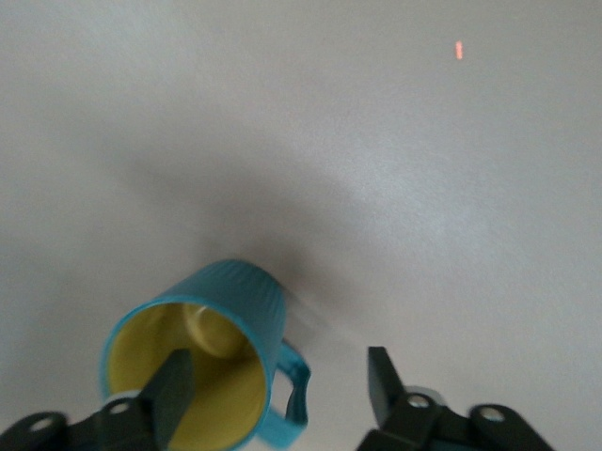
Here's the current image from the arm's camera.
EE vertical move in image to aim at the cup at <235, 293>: up
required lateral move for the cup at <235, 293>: left
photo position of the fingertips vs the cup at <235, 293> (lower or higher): lower
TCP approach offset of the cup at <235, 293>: 0.026m
